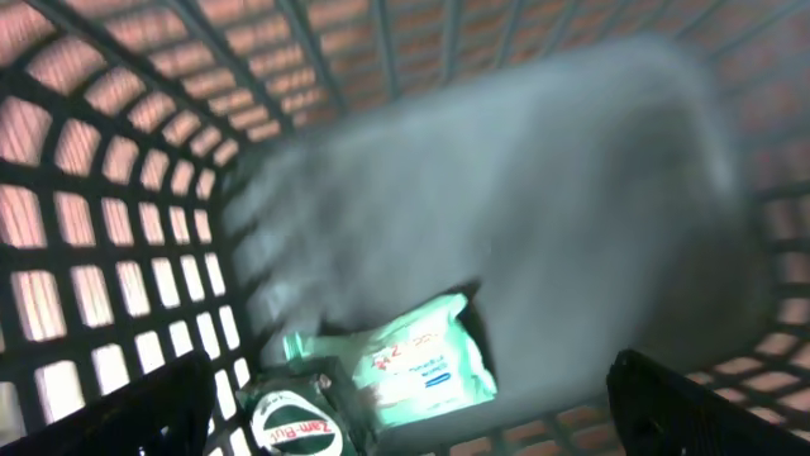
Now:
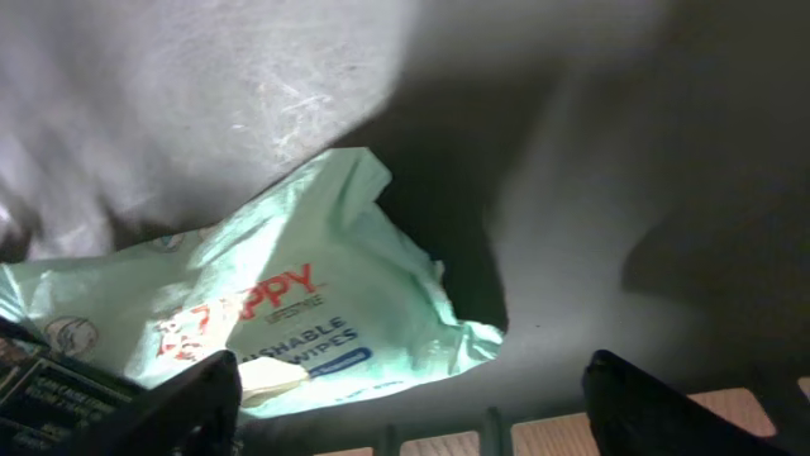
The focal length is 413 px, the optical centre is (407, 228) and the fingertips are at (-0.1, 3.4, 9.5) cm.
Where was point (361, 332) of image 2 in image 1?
[448, 364]
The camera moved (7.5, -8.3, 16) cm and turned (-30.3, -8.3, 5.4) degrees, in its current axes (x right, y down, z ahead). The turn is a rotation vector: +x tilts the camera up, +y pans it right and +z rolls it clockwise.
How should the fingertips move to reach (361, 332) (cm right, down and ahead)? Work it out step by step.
Same point in image 1: (448, 364)
Lens distortion: small
Without the rotation = (448, 364) rotated by (30.3, 8.3, -5.4) degrees = (511, 133)
Shift in y = 133 - 332 = -199 px
Pixels from centre = 133 - 228 = -95 px
Depth = (focal length * move down - pixels from centre * move ahead) / shift = (413 * (-8.3) - (-95) * 16) / (-199) = (-3427.9 - (-1520)) / (-199) = -1907.9 / (-199) = 9.6 cm
Right of the camera = (x - centre x) * depth / focal length = (361 - 407) * 9.6 / 413 = -1.1 cm
Down from the camera = (y - centre y) * depth / focal length = (332 - 228) * 9.6 / 413 = 2.4 cm
Offset = (right, down, depth) - fingertips = (-1.1, 2.4, 9.6) - (-0.1, 3.4, 9.5) = (-1.0, -1.0, 0.1) cm
Between the fingers? yes
